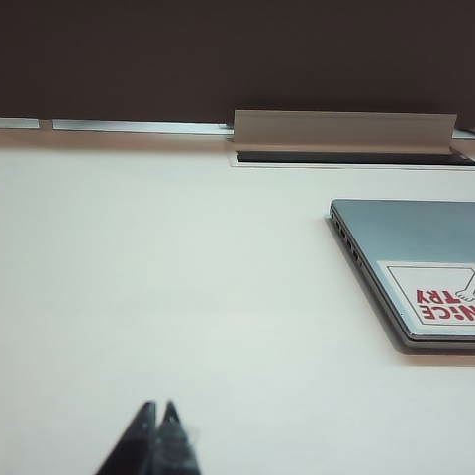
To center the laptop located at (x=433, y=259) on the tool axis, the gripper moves 22.0cm right and 14.0cm down.
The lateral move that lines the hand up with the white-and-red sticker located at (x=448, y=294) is 21.0cm right.
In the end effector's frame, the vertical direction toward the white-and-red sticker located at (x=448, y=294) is down.
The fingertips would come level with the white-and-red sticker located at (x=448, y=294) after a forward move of 24.2cm.
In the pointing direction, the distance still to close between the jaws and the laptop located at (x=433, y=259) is 29.4cm.
